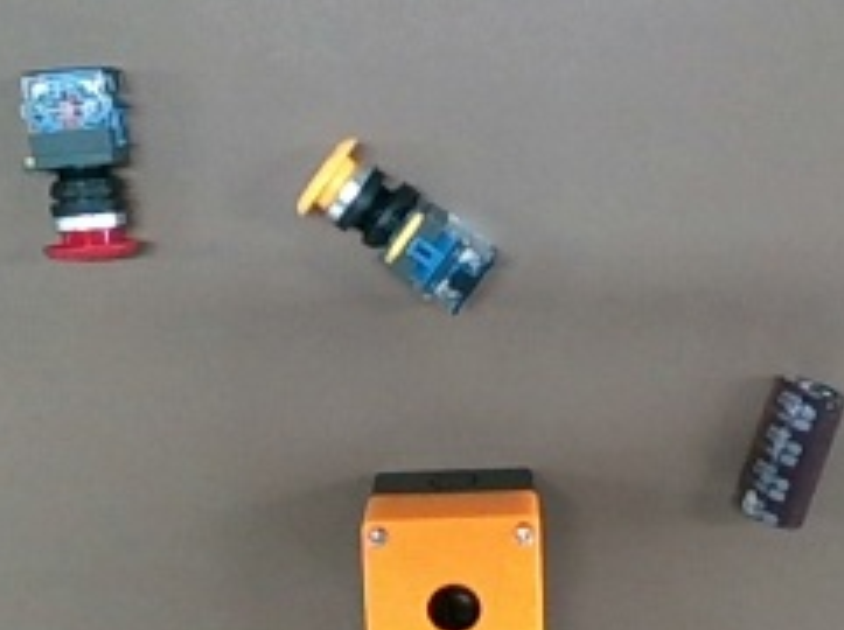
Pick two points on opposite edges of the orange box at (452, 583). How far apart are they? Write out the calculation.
Physical size: about 7.2 cm
Opposite edges: (362, 587), (541, 581)
Apparent size = sqrt((541 - 362)^2 + (587 - 581)^2) = 179 px
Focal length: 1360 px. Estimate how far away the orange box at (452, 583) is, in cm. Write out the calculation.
Distance = focal length * physical size / apparent size = 1360 * 7.2 / 179 = 54.7 cm
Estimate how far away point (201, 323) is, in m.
0.589
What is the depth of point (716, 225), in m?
0.588
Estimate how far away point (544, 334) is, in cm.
59.5
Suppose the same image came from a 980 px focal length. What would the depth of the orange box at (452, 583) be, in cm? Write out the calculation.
Distance = focal length * physical size / apparent size = 980 * 7.2 / 179 = 39.4 cm
